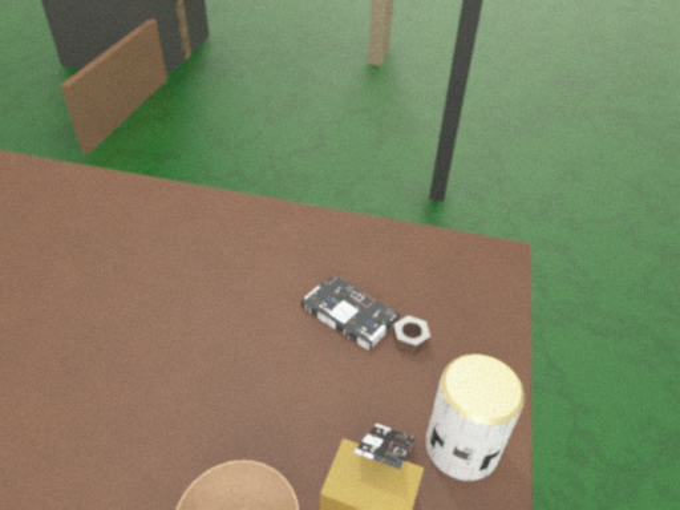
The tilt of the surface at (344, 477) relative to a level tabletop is 0°.
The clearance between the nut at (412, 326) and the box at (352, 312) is 0.7 centimetres.
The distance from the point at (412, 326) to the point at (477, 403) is 19.5 centimetres.
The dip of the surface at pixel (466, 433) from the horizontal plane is 90°.
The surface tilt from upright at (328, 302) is 90°.
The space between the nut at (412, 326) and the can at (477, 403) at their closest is 8.4 centimetres.
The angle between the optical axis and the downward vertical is 47°.
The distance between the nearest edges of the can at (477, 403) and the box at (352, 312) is 11.3 centimetres.
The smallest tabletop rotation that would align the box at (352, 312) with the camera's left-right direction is 39°.
